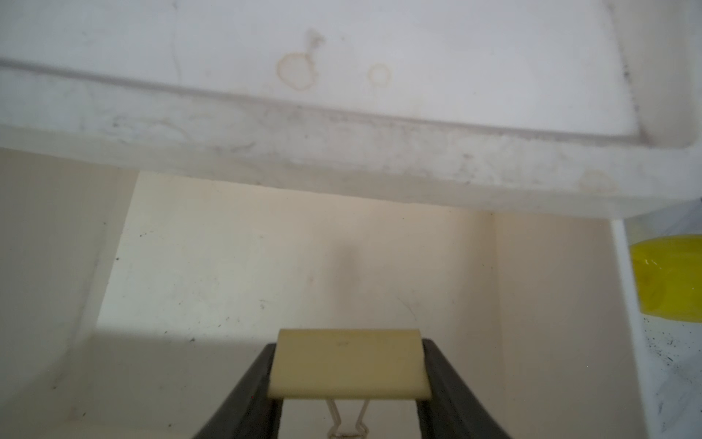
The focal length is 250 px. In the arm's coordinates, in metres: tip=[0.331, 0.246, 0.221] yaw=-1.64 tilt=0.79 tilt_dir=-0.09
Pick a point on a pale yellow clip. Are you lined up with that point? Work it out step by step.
Pale yellow clip: pixel (350, 365)
Going straight down, the gripper lands at: (347, 355)
Gap right in the picture ≈ 0.000 m
Gap up in the picture ≈ 0.001 m
Picture right, in the arm's axes = (cos(yaw), sin(yaw)) = (cos(-1.64), sin(-1.64)) = (-0.069, -0.998)
Picture up, in the arm's axes = (-sin(yaw), cos(yaw)) = (0.998, -0.069)
Move = gap right * picture right + gap up * picture up = 0.000 * (-0.069, -0.998) + 0.001 * (0.998, -0.069) = (0.001, 0.000) m
New position = tip + move = (0.331, 0.246) + (0.001, 0.000) = (0.332, 0.246) m
Distance to move = sqrt(0.001^2 + 0.000^2) = 0.001 m
Lined up (within 0.02 m)? 0.001 < 0.02, so yes
